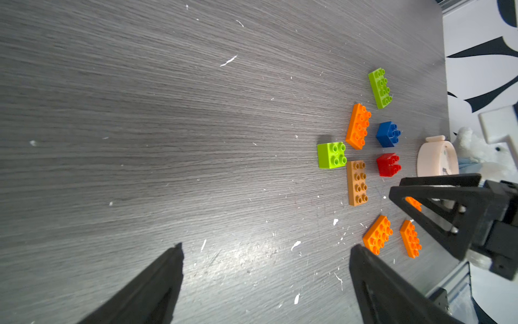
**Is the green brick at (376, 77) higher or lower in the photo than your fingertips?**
Higher

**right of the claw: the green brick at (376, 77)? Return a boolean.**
True

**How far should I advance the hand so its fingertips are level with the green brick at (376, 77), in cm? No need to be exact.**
28

